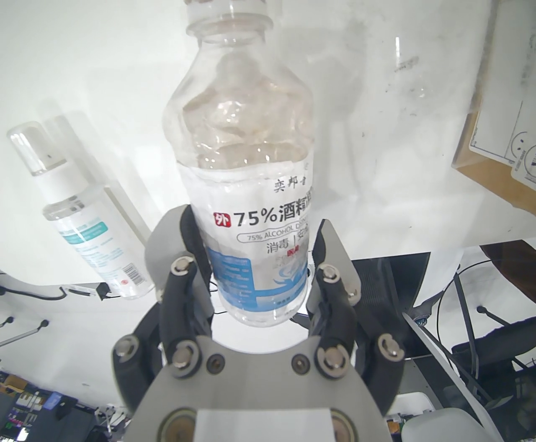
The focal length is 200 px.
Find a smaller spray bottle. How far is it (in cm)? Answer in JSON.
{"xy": [81, 211], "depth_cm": 12.3}
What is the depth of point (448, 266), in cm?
58.5
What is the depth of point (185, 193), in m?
0.149
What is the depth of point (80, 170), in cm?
12.8
